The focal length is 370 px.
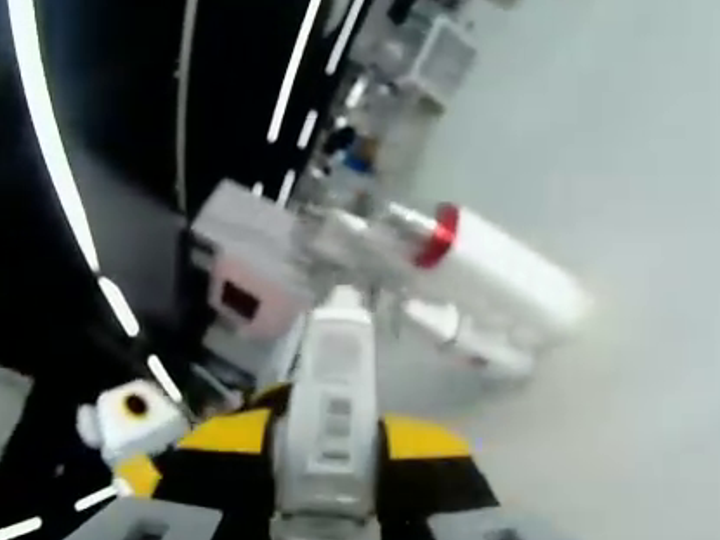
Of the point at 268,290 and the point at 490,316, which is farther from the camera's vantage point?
the point at 268,290

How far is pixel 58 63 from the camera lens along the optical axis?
1.463 metres

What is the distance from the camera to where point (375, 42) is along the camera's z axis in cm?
347.1

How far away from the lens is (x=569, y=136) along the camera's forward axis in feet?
1.090

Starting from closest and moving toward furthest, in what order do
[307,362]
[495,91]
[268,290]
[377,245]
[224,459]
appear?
[224,459] < [307,362] < [377,245] < [495,91] < [268,290]

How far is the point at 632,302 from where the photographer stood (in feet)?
0.607

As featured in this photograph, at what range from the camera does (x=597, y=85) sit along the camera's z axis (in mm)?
299

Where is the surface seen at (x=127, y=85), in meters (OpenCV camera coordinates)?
(-1.805, -1.438, 2.211)

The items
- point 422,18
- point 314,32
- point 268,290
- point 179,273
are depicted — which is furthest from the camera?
point 314,32

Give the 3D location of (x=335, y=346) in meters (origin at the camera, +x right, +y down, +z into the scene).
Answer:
(-0.007, 0.024, 0.116)

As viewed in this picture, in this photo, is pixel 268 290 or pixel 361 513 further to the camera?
pixel 268 290

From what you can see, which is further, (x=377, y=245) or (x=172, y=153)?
(x=172, y=153)

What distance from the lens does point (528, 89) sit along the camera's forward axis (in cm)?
49.4

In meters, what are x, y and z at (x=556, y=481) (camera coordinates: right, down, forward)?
(0.120, 0.128, 0.173)

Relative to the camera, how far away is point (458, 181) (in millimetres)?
655

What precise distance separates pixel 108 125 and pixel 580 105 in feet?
10.160

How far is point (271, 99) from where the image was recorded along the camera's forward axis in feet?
13.323

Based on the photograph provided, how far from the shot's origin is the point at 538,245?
322 millimetres

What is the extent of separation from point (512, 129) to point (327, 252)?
393mm

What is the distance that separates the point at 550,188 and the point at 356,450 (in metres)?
0.343

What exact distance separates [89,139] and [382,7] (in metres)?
3.207

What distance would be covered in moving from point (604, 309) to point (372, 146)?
302.4 cm

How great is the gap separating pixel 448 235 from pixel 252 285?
76.7 cm
